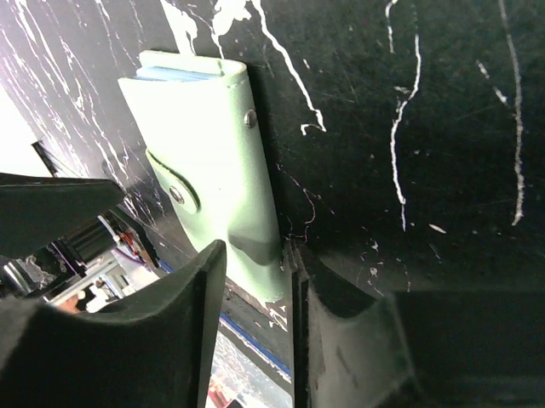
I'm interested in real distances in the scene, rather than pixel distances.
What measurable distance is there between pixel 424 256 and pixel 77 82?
265 mm

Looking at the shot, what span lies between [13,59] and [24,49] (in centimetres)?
7.5

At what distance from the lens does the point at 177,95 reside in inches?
4.56

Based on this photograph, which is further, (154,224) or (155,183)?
(154,224)

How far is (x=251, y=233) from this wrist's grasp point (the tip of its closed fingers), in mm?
10

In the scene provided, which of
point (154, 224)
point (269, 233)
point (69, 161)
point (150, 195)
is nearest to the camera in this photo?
point (269, 233)

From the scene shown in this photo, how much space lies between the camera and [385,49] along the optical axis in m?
0.076

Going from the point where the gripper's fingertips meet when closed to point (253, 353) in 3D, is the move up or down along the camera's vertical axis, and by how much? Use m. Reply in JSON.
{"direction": "down", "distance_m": 0.123}

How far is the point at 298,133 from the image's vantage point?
11.1cm

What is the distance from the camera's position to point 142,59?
0.147 m

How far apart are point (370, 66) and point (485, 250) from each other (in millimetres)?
55

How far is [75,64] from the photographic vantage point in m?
0.228

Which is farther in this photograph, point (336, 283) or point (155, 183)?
point (155, 183)

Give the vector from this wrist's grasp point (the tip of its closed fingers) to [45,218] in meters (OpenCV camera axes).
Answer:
(-0.112, -0.011, 0.026)

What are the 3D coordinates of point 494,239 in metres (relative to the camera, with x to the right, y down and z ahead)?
(0.055, 0.008, 0.082)

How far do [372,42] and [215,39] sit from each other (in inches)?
2.35

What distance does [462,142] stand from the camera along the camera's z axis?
0.075 metres

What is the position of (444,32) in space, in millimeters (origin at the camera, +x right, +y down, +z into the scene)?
(34, -35, 66)

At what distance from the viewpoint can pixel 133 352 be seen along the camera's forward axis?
0.051 m

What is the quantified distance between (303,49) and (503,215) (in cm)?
6.5

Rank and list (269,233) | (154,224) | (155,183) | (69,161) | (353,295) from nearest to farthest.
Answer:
(353,295), (269,233), (155,183), (154,224), (69,161)

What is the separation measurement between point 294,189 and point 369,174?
3.7 centimetres

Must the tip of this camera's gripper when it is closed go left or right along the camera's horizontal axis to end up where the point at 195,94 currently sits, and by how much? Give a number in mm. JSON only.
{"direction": "left", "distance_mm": 17}

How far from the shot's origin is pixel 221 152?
0.118m

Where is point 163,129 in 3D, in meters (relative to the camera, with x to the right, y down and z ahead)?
(-0.045, -0.032, 0.137)

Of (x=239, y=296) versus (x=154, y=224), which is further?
(x=154, y=224)

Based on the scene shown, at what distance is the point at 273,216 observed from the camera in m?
0.142
